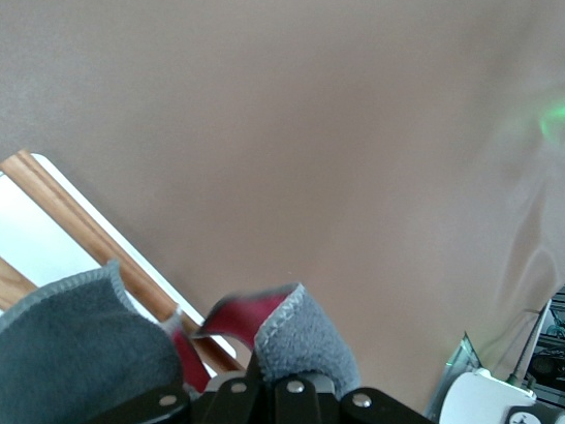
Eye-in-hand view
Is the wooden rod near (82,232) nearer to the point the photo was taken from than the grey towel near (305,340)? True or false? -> False
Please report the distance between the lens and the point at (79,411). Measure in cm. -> 15.7 centimeters
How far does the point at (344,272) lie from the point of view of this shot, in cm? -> 47.6 centimeters
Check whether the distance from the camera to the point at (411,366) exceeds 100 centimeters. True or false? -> False
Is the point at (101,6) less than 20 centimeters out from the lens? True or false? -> False
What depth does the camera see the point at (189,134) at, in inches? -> 14.1 inches
